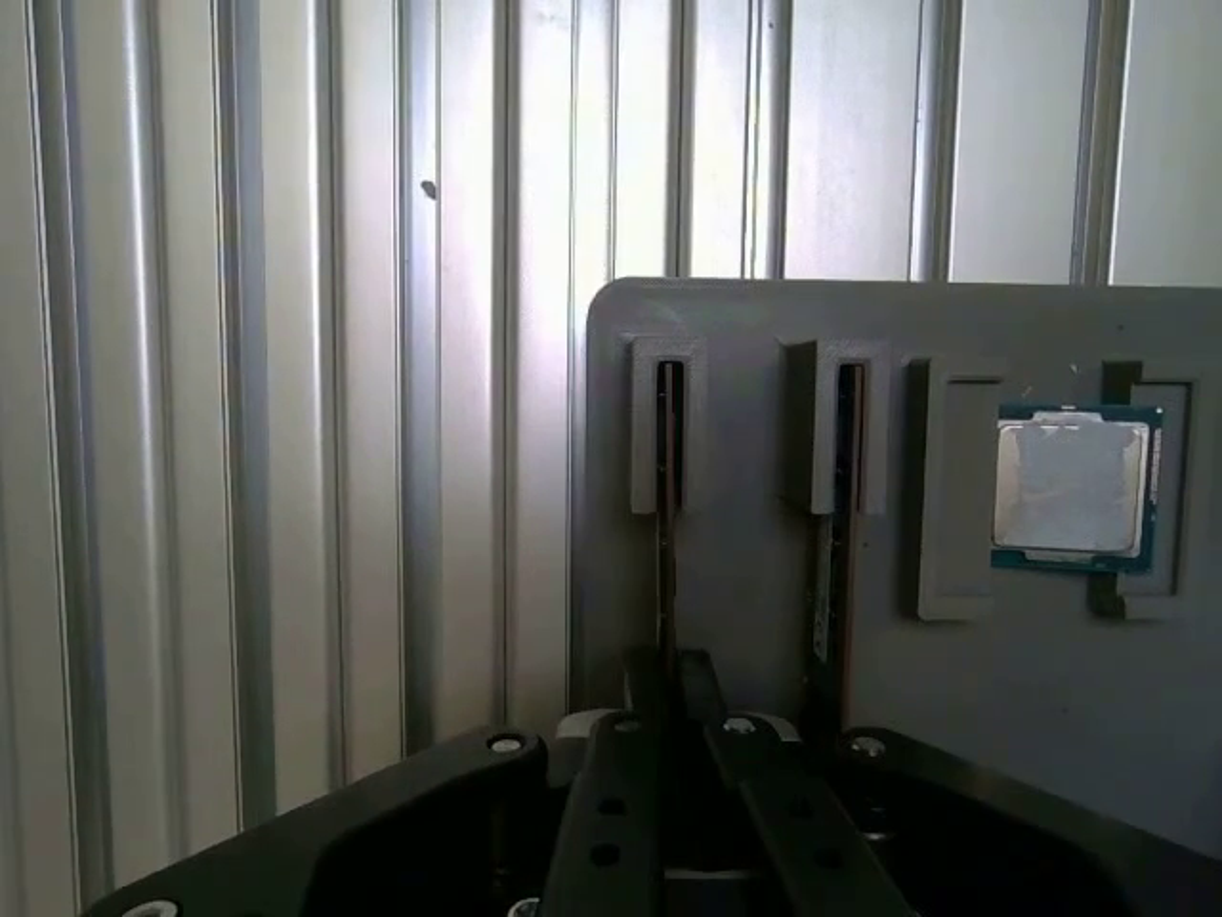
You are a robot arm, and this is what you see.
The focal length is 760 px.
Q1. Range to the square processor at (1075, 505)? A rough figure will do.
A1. 16 cm.

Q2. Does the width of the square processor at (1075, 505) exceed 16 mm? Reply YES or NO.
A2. YES.

